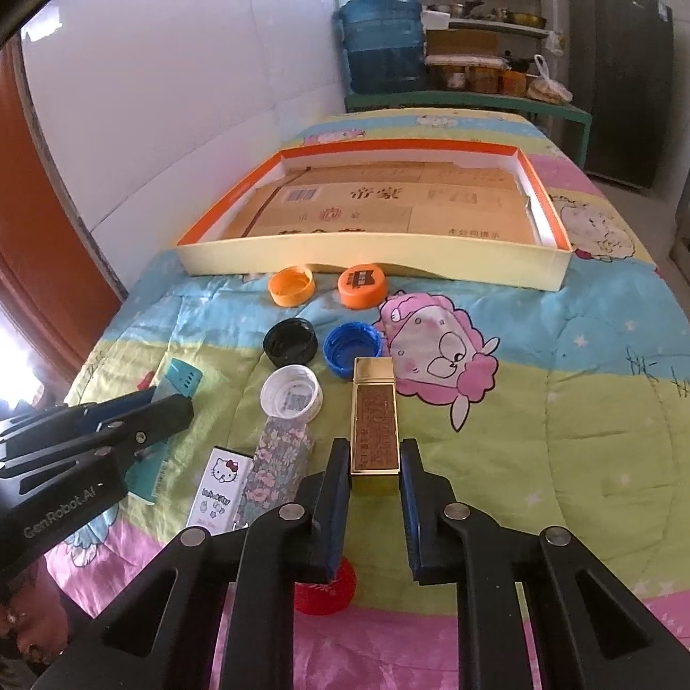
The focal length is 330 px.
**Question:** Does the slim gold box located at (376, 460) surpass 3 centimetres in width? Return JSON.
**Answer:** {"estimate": false}

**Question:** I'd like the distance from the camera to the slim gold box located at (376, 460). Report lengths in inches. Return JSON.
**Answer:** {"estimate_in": 4.3}

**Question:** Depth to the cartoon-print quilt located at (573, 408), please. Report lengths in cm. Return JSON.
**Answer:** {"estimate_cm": 14.5}

